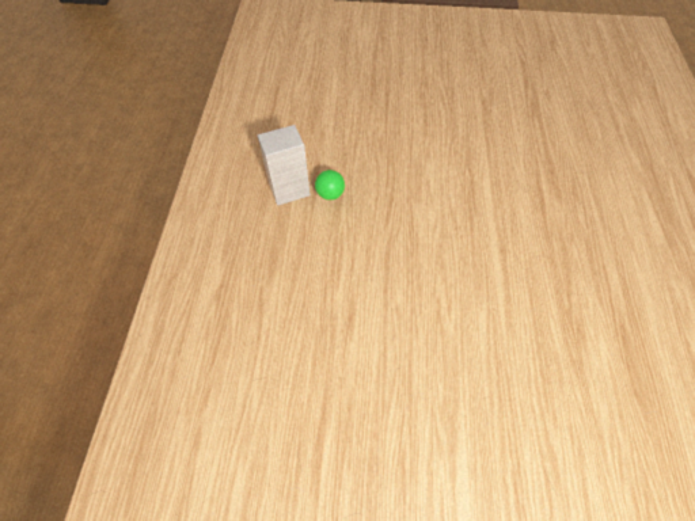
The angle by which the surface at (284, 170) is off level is 90 degrees.
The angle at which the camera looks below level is 61 degrees.
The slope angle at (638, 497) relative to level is 0 degrees.
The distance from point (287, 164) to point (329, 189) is 6cm.
